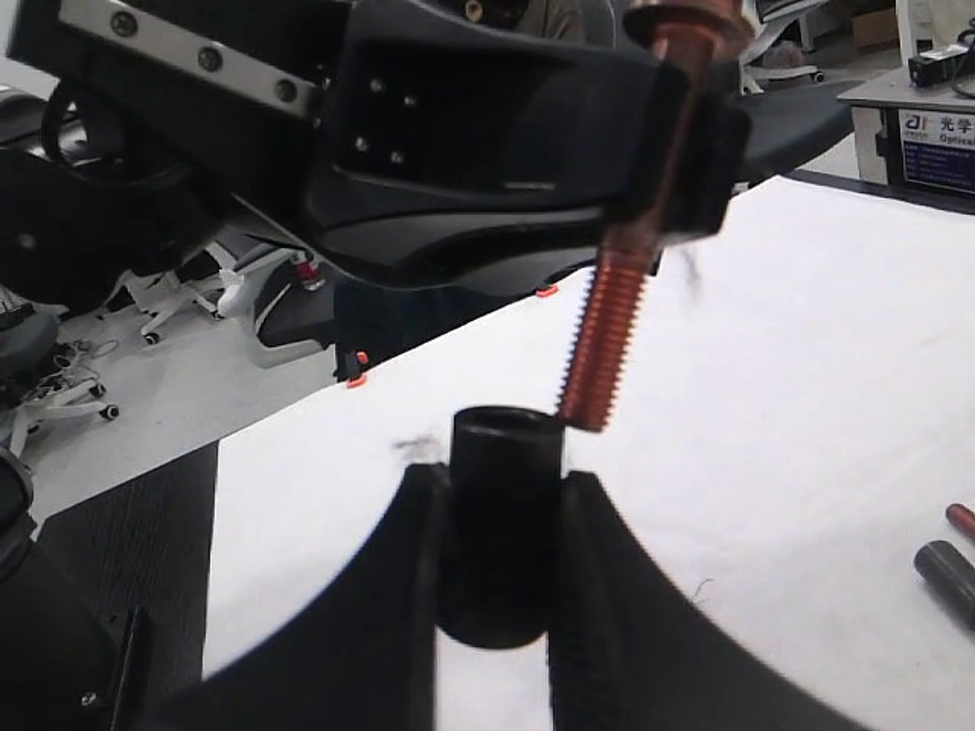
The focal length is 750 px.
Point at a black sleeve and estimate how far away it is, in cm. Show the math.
Pixel: (501, 459)
Edge pixels: (491, 649), (507, 408)
Size in pixels = √((507 − 491)² + (649 − 408)²) = 242 px
True size ≈ 3.4 cm
Distance from the camera = focal length × true size ÷ size in pixels = 750 × 3.4 ÷ 242 = 10.5 cm
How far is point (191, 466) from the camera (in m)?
0.655
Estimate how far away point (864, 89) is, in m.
0.685
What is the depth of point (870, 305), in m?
0.507
